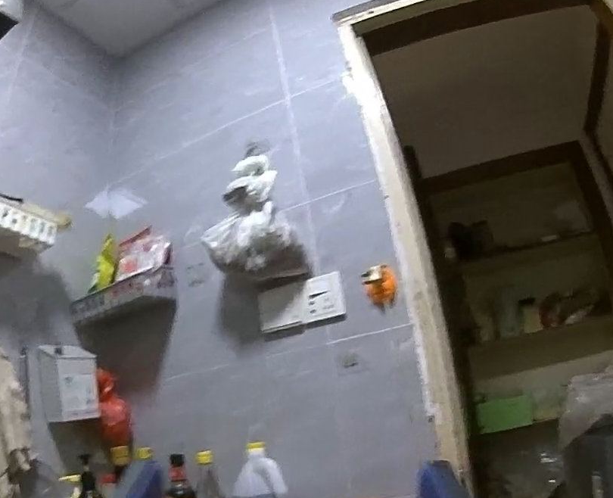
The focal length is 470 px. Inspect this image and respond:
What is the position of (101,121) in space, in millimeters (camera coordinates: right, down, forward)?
(-632, -429, 1338)

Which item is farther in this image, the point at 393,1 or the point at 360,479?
the point at 393,1

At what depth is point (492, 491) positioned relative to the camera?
1.685m

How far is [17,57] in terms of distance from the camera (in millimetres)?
1061

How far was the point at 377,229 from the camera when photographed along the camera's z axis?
0.898 m

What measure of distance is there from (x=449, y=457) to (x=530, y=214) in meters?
1.673

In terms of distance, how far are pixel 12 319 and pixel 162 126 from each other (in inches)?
26.78

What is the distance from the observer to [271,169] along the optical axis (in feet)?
3.215

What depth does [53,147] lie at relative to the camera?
44.07 inches

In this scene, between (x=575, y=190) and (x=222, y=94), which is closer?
(x=222, y=94)

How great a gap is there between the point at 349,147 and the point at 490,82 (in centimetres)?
114.8

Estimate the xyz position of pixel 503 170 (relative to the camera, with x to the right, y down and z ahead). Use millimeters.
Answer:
(961, -419, 2139)

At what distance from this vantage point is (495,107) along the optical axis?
75.65 inches

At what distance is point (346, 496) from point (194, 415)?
0.375 metres

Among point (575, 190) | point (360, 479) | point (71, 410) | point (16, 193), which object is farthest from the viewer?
point (575, 190)

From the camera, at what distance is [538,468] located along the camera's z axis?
1626 mm

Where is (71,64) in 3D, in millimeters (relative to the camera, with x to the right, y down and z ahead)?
(-724, -627, 1276)

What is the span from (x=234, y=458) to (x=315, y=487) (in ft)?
0.607

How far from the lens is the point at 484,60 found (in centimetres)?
164.1

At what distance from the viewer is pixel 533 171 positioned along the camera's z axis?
2.103 m

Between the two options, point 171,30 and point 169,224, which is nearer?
point 169,224

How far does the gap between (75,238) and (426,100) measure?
145.2 centimetres

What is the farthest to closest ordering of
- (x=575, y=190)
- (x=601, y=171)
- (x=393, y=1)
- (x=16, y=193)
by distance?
(x=575, y=190) > (x=601, y=171) > (x=393, y=1) > (x=16, y=193)
